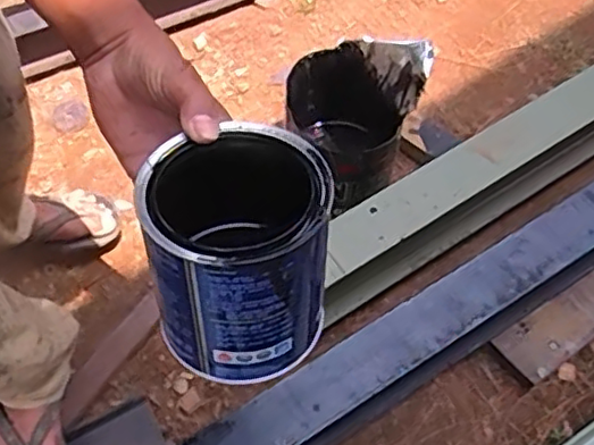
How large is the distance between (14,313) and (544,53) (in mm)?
1069

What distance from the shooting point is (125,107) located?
487 mm

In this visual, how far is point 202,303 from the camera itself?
393mm

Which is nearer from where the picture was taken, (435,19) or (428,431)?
(428,431)

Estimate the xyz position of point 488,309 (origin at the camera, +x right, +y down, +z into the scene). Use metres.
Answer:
(0.236, 0.107, 0.882)

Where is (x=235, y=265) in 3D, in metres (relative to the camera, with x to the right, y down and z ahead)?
(-0.032, 0.022, 0.366)

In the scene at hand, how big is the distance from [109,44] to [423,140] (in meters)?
0.795

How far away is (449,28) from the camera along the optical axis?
1.416m

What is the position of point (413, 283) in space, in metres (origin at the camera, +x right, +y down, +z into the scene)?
(0.178, 0.092, 1.087)

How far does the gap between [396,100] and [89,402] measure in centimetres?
60.8

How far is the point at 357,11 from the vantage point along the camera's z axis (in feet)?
4.695

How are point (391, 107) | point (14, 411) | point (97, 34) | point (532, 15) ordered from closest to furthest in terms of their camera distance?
1. point (97, 34)
2. point (14, 411)
3. point (391, 107)
4. point (532, 15)

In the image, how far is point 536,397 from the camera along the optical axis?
3.377 feet

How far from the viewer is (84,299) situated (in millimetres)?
1071

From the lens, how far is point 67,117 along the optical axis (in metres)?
1.269

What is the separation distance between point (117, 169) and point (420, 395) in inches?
24.44

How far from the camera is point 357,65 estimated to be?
1.062 m

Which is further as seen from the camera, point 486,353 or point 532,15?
point 532,15

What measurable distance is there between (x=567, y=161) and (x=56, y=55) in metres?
0.946

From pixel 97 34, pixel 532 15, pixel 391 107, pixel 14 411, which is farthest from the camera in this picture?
pixel 532 15

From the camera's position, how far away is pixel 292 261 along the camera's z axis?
0.380m

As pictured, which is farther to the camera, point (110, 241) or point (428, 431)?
point (110, 241)

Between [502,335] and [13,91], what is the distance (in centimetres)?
73.1
